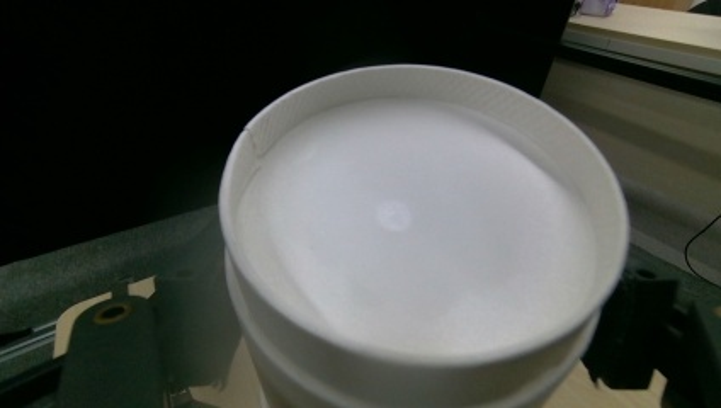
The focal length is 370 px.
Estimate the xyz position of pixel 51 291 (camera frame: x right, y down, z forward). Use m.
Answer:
(-1.144, 0.328, 1.363)

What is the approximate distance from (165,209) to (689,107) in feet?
5.81

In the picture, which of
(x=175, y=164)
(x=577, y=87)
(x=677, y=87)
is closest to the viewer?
(x=677, y=87)

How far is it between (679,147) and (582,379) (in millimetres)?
1259

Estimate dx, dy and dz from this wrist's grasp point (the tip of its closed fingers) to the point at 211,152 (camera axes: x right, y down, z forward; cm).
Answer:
(-49.5, -17.5, 109.9)

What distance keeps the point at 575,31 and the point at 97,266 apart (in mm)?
2053

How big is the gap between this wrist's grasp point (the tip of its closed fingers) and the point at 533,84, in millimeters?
1444

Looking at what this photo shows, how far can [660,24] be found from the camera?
4.451ft

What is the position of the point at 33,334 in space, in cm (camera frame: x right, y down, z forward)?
(-106.8, 42.8, 120.1)

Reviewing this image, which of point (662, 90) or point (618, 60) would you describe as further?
point (662, 90)

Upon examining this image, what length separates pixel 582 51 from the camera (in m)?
1.07

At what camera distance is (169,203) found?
125.7cm

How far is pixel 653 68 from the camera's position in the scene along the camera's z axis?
3.076 ft

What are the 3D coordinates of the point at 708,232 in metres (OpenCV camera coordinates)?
(1.217, 0.100, 1.283)

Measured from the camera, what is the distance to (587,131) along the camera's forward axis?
4.903 feet

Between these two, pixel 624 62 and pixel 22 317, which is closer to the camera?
pixel 624 62

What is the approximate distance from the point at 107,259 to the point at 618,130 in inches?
81.28

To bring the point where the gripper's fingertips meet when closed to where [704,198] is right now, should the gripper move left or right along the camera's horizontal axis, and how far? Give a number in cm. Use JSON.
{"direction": "right", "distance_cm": 115.2}

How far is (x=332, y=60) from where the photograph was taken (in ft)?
3.58

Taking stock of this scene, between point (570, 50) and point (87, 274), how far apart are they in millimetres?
1873

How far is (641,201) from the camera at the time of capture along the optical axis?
144.0 cm

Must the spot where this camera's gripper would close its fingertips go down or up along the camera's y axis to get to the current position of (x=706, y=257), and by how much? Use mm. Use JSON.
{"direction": "down", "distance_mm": 187}

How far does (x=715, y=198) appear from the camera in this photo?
1212 mm

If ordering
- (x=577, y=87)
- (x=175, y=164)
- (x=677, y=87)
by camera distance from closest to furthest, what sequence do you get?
(x=677, y=87) < (x=175, y=164) < (x=577, y=87)

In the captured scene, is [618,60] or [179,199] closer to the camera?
[618,60]

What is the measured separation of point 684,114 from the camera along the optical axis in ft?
3.96

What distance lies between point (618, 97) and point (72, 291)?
215.0cm
